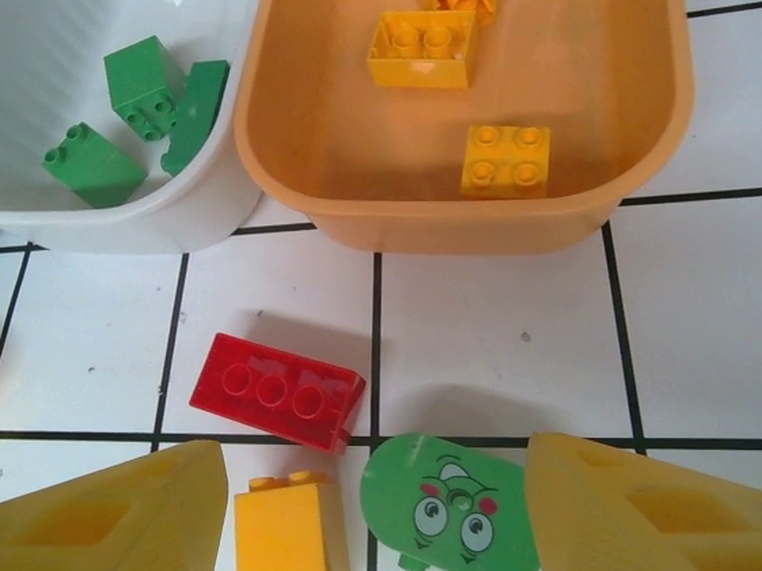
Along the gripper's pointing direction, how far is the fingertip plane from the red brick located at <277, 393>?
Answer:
About 3.9 in.
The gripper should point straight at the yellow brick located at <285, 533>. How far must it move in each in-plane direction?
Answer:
You'd go 1.1 in left and 3.5 in down.
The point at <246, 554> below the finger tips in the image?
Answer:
Yes.
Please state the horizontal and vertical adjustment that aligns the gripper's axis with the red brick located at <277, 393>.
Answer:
You'd move 1.4 in left and 2.6 in down.
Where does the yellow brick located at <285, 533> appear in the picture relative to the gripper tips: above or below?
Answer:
In the picture, the yellow brick located at <285, 533> is below the gripper tips.
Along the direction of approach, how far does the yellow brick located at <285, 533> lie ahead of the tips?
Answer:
Around 2.1 in forward.
